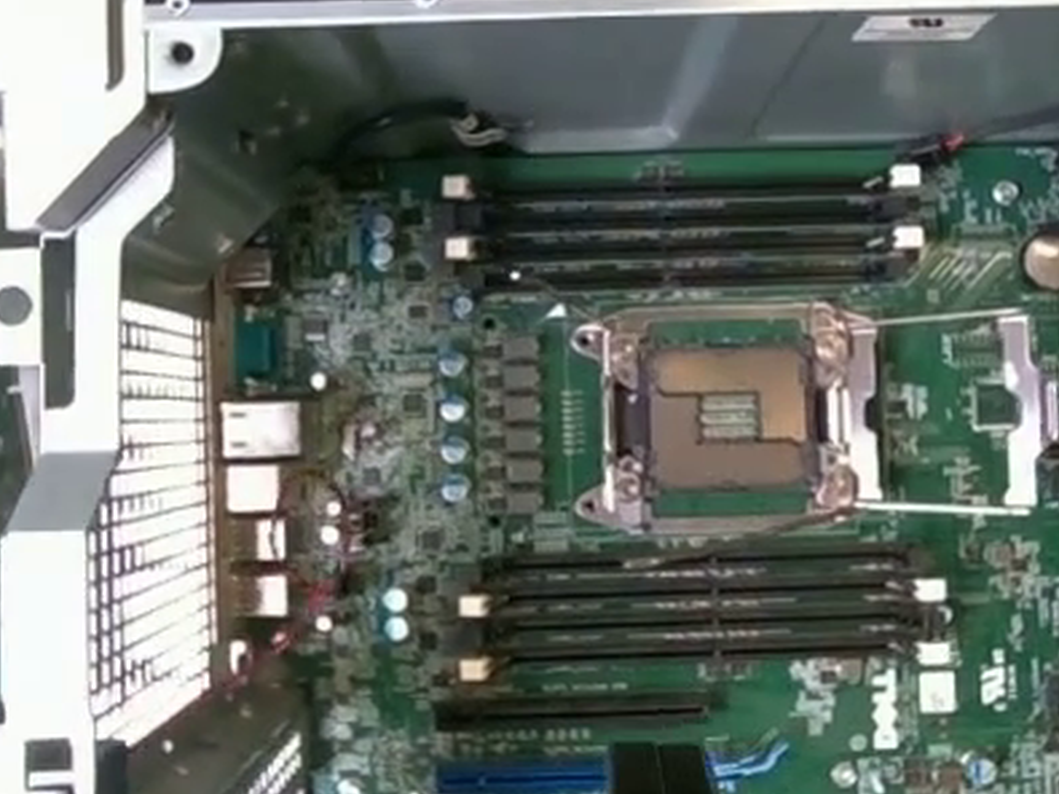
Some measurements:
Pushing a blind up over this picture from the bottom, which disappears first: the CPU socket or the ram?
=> the CPU socket
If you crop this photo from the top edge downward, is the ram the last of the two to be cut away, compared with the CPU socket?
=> no
